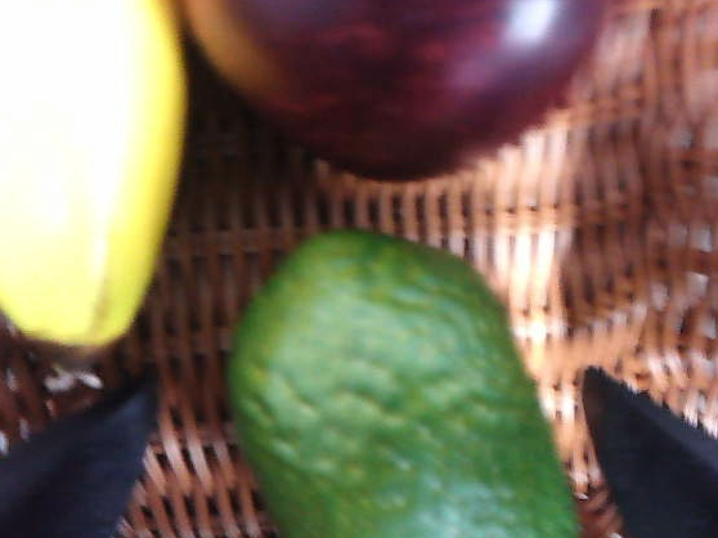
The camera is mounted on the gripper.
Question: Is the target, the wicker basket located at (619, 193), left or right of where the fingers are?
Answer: right

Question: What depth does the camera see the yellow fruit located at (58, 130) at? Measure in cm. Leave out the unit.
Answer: 8.7

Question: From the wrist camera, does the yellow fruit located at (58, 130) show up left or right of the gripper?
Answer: left

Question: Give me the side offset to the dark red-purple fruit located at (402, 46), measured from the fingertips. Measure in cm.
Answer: 0.3 right

